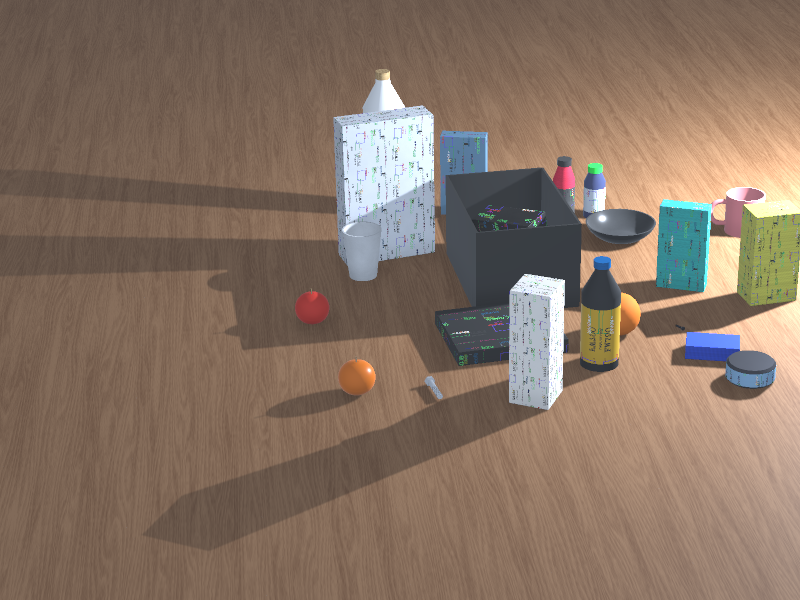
The box at (683, 245) is at a depth of 3.3 metres.
The bottle at (594, 190) is at a depth of 3.6 metres.
The width of the box at (683, 245) is 0.1 metres.
Measured end to end, the box at (683, 245) is approximately 0.2 metres.
